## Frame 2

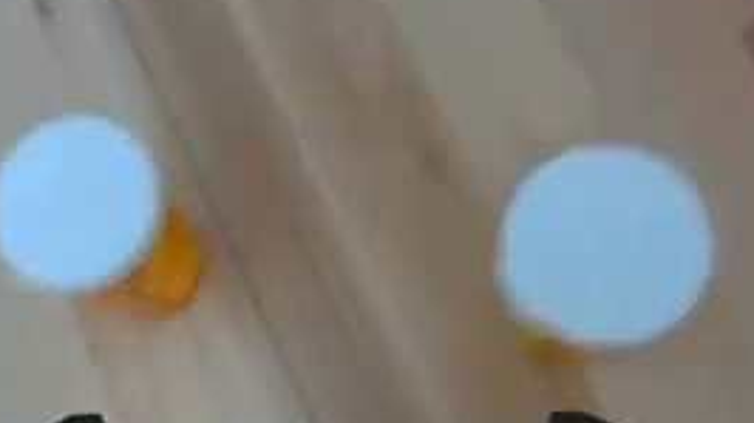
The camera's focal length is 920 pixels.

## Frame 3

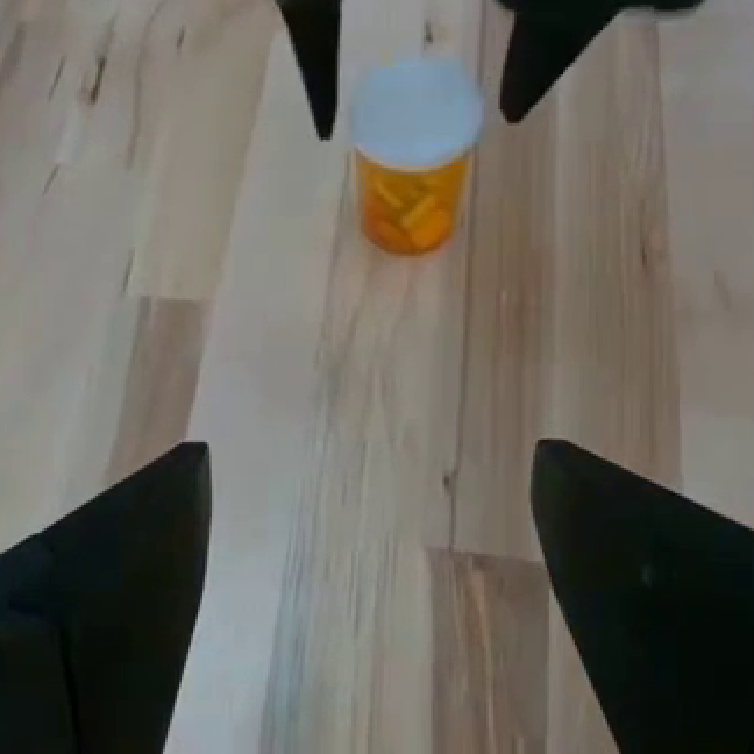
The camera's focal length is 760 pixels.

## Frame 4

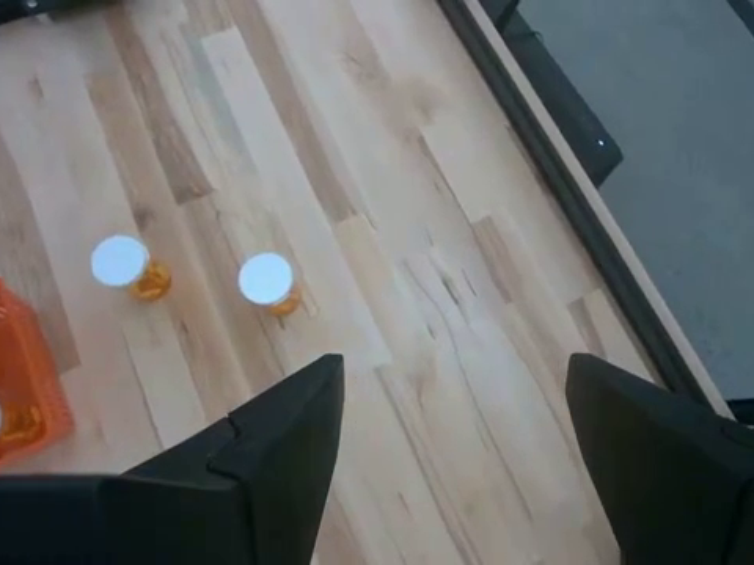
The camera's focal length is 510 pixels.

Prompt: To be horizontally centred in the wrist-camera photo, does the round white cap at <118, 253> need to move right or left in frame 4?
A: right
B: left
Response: A

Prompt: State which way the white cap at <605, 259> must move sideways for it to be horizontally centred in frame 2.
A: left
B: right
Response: A

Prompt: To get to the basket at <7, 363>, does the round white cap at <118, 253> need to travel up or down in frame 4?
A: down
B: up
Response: A

